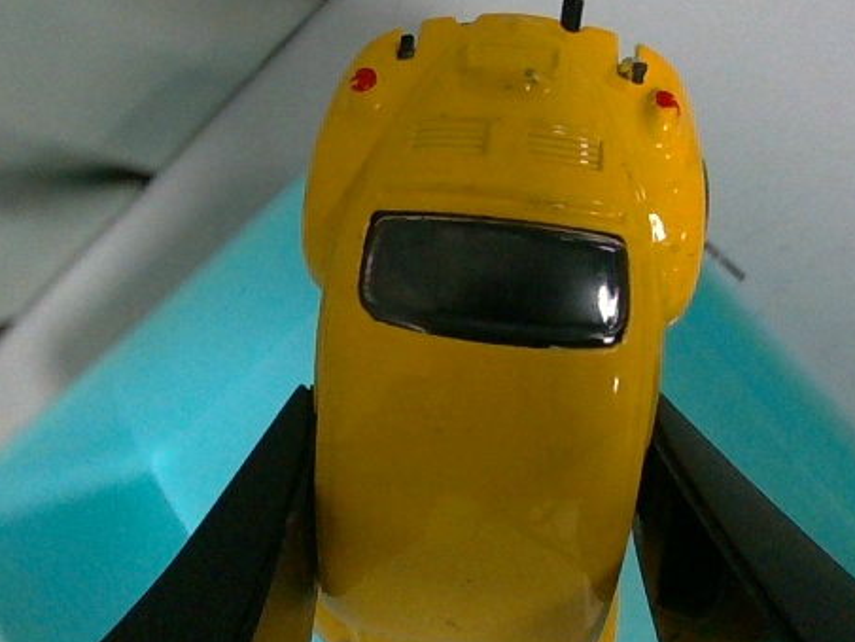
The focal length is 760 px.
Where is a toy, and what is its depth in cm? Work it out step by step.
Pixel: (498, 338)
Edge pixels: (318, 338), (663, 338)
Apparent size = 663 - 318 = 345 px
True size ≈ 3.5 cm
Depth = focal length * true size / apparent size = 760 * 3.5 / 345 = 7.7 cm
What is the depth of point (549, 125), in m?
0.078
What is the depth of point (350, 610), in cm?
8.3
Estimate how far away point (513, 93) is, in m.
0.080
